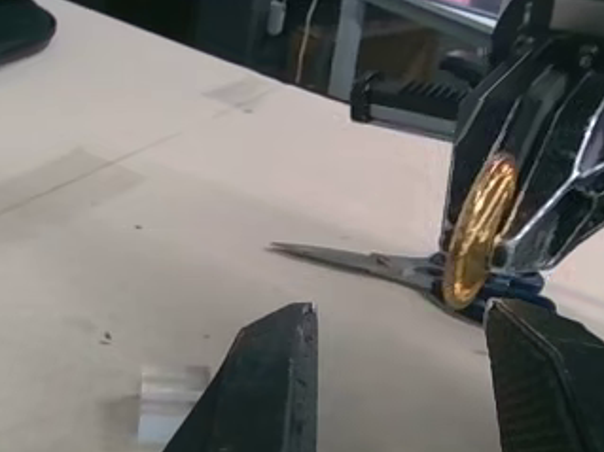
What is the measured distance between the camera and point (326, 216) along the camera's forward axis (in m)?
0.479

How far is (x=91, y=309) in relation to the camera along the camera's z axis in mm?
347

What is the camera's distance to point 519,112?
14.0 cm

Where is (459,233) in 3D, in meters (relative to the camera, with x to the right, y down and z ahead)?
(0.022, 0.001, 0.103)

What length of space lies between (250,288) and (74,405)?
12.2cm

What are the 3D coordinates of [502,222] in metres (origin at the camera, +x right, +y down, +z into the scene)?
(0.029, -0.001, 0.107)

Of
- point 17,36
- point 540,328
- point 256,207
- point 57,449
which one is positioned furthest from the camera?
point 17,36

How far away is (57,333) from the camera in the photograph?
1.070 ft

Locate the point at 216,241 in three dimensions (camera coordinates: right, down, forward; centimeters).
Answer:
(-4.7, 0.9, 42.5)

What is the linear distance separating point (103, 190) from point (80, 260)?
0.255 feet

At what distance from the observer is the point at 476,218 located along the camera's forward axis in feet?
0.340

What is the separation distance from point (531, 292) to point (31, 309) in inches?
10.72

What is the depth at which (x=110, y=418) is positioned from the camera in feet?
0.949

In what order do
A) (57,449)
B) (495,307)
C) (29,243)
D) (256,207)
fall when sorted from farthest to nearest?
(256,207), (29,243), (57,449), (495,307)

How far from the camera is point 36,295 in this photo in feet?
1.139

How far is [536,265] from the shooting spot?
0.115 meters

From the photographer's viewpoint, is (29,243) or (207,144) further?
(207,144)

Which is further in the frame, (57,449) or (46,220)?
(46,220)

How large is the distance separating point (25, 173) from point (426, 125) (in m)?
0.305

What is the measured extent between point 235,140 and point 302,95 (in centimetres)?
13.9

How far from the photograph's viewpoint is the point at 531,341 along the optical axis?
82 millimetres

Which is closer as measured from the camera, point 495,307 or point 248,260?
point 495,307

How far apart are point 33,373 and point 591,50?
24.3 cm
